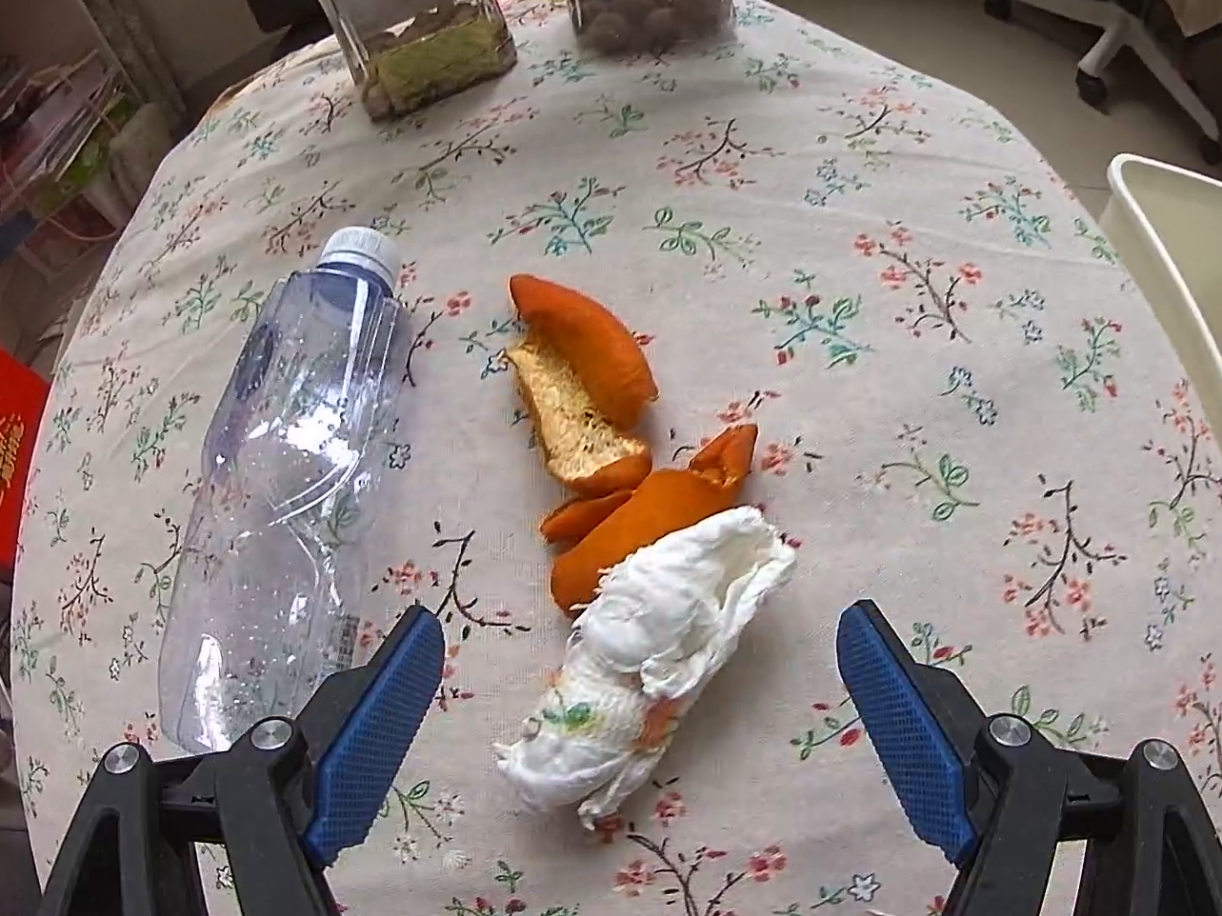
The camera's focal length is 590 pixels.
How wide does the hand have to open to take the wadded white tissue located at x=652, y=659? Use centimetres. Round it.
3 centimetres.
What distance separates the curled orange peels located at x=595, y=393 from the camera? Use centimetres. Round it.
18 centimetres.
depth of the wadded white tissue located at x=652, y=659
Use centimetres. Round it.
12 centimetres.
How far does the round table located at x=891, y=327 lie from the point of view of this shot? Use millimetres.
190 millimetres.
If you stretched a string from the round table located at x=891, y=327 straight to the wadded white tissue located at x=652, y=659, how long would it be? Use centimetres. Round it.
14 centimetres.
